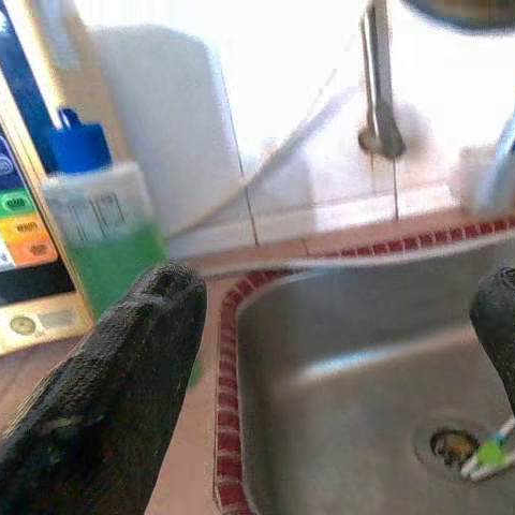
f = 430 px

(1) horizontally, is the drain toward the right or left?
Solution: right
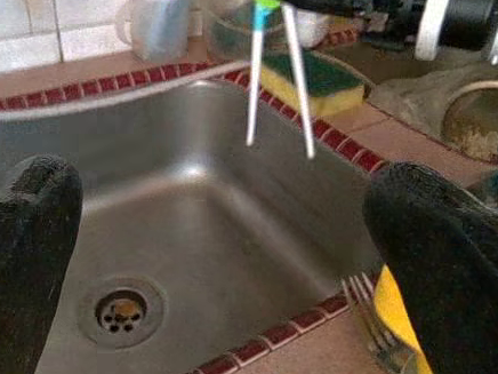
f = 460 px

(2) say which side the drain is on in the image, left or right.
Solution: left
